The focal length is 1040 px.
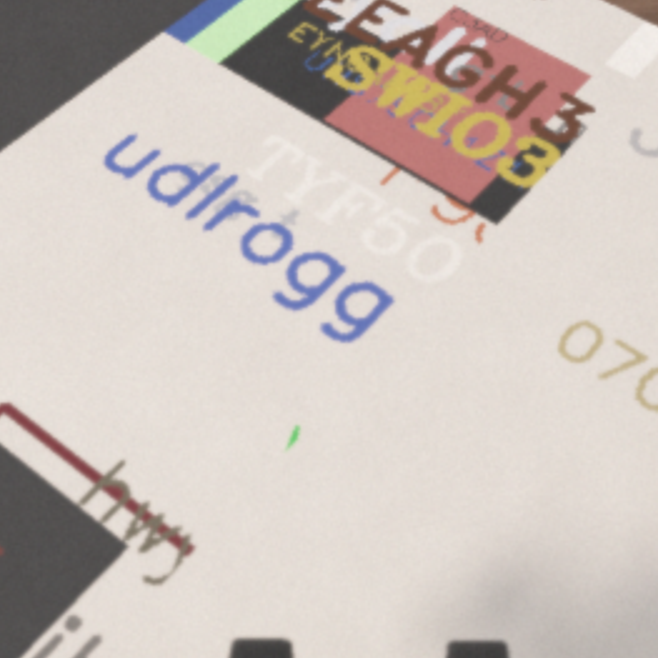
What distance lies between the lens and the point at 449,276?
0.547ft

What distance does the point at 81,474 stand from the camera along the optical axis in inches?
5.83

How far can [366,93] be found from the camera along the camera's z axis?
0.19m

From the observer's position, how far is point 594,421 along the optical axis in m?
0.15

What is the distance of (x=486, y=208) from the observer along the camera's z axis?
6.88 inches

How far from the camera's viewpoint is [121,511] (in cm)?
14.5

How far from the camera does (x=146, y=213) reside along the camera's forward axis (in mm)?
175

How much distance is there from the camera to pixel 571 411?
15.2cm
